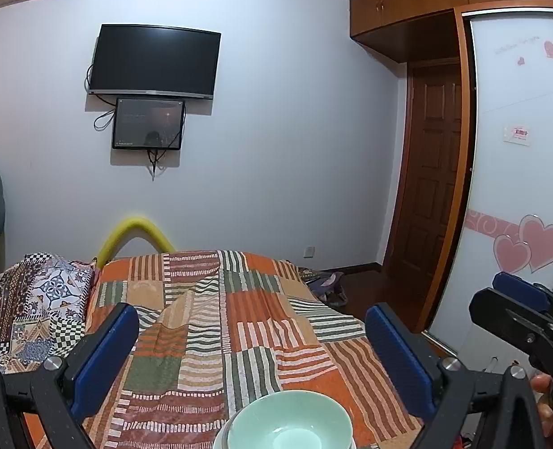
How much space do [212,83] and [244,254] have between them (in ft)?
3.350

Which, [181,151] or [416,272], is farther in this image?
[416,272]

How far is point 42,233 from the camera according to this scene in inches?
46.81

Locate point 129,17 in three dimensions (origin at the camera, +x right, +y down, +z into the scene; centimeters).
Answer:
(-83.3, -123.2, 110.1)

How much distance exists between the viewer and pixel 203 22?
4.325 feet

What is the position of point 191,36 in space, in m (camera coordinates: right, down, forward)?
(-0.463, -1.081, 1.256)

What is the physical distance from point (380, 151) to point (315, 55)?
99.6 cm

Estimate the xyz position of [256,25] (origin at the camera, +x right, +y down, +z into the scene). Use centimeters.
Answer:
(-10.4, -131.2, 146.9)

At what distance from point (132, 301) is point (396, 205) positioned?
2285 millimetres

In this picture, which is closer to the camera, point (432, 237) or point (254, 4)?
point (254, 4)

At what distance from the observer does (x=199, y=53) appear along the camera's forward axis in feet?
4.291

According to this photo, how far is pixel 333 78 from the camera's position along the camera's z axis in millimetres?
1837

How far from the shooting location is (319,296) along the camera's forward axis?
1718mm

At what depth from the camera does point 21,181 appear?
1.052 metres

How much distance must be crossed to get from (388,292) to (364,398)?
6.501 feet

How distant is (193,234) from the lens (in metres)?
1.662

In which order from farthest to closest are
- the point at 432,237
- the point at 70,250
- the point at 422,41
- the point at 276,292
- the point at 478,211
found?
1. the point at 432,237
2. the point at 422,41
3. the point at 70,250
4. the point at 478,211
5. the point at 276,292

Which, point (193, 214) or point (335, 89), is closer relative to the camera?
point (193, 214)

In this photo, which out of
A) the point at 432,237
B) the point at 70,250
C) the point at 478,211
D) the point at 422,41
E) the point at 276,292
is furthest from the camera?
the point at 432,237

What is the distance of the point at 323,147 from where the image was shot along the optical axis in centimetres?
194.3

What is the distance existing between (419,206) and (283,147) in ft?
4.161

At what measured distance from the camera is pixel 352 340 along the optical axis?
574 mm

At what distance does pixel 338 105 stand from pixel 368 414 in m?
2.001
